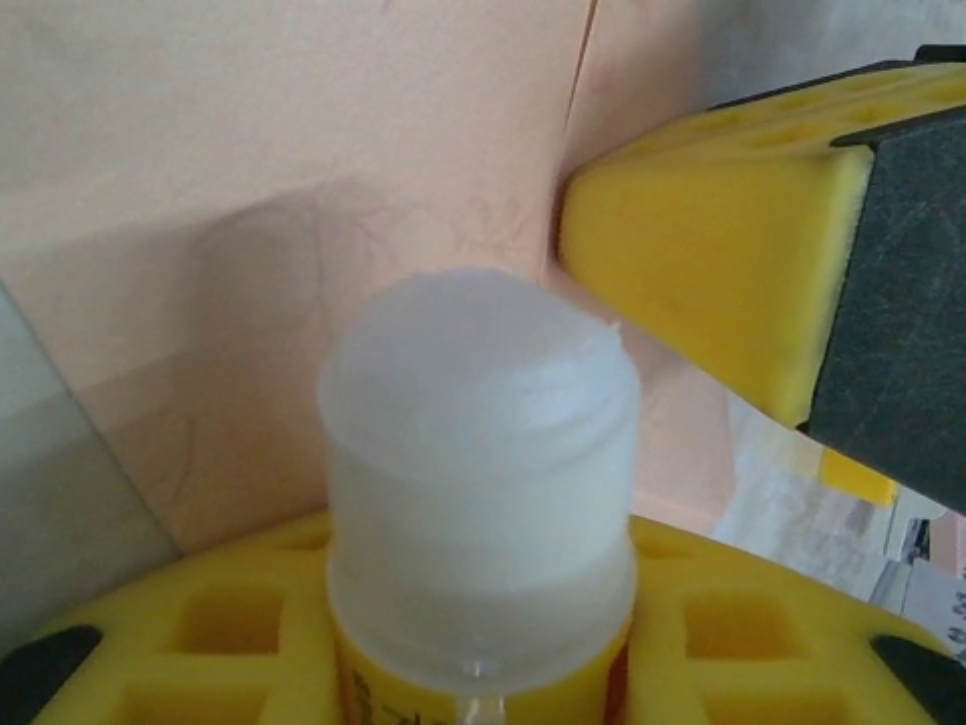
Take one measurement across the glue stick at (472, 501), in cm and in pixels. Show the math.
True size ≈ 2.1 cm
Endpoints: (330, 509), (631, 493)
Apparent size = √((631 - 330)² + (509 - 493)²) = 301 px
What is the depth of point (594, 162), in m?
0.12
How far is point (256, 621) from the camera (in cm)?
7.3
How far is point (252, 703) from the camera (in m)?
0.06
